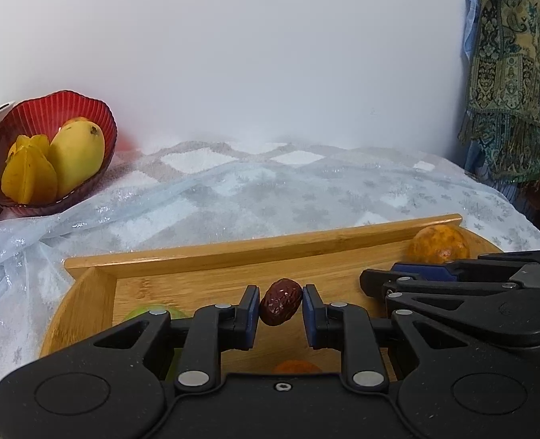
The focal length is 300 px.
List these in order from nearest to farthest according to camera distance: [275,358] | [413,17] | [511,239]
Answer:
1. [275,358]
2. [511,239]
3. [413,17]

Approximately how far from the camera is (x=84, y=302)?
0.165 m

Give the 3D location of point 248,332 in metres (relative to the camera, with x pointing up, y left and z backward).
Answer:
(-0.040, 0.008, -0.100)

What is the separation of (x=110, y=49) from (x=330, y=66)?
0.382 m

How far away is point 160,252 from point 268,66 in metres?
0.383

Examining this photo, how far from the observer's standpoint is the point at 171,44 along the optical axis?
402 mm

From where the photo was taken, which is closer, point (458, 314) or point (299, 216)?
point (458, 314)

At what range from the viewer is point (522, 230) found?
32.5 centimetres

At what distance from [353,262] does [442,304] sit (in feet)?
0.438

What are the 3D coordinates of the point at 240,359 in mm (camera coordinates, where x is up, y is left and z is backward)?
(-84, 18, -166)

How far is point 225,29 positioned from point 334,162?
282 mm

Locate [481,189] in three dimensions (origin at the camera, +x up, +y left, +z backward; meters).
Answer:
(0.052, -0.363, -0.419)

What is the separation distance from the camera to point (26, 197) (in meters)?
0.256

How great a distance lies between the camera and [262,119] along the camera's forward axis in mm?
513

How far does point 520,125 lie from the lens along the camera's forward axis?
0.436 metres

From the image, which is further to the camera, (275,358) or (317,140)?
(317,140)

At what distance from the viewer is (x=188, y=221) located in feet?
0.936

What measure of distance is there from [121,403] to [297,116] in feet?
1.745

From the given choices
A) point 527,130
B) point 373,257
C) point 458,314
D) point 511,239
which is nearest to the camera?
point 458,314

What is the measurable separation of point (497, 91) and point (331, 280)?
1.851 ft

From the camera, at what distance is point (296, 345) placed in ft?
0.576

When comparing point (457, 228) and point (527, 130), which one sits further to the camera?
point (527, 130)

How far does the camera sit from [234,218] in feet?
0.970
